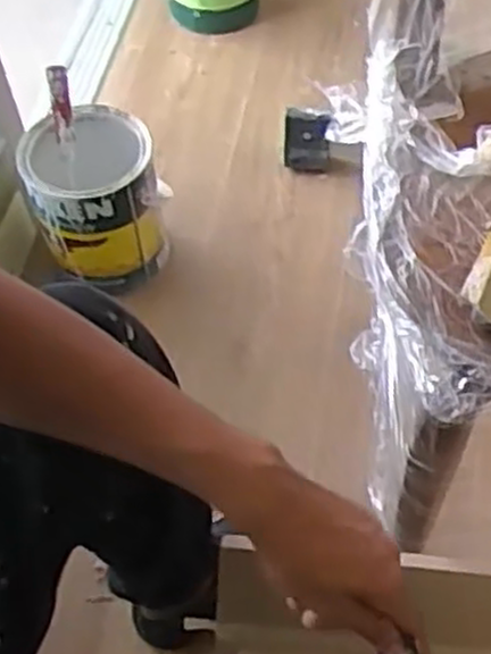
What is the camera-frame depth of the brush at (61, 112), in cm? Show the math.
Edge pixels: (55, 65), (68, 159)
Actual span parallel to the image plane: about 12.2 cm
Apparent span = sqrt((68 - 55)^2 + (159 - 65)^2) = 95 px
Focal length: about 880 px
Depth = focal length * actual span / apparent span = 880 * 12.2 / 95 = 113.0 cm
